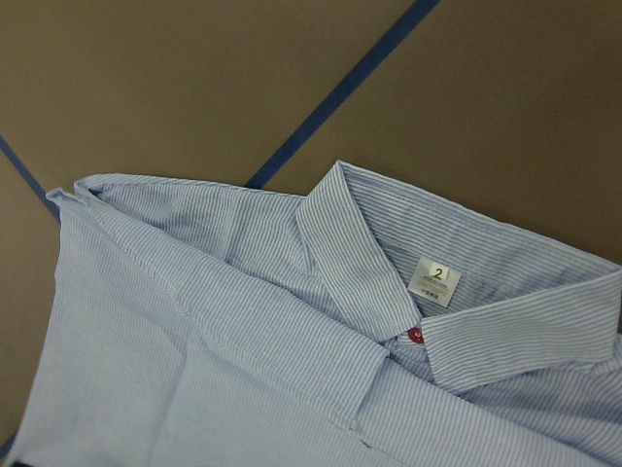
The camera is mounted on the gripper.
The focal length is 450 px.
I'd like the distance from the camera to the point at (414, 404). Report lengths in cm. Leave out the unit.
27.5

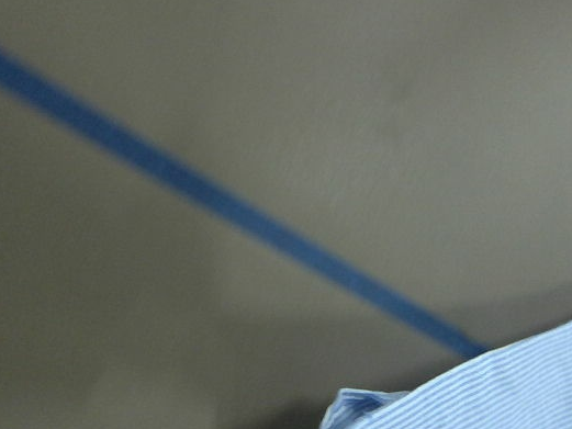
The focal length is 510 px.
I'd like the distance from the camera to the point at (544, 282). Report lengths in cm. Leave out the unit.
26.2

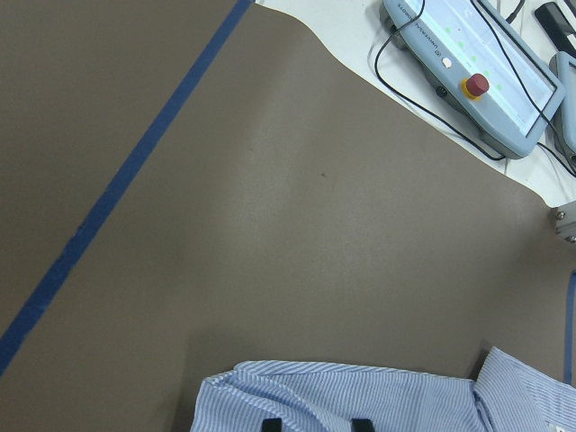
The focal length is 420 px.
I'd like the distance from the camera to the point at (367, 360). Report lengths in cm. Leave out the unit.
29.0

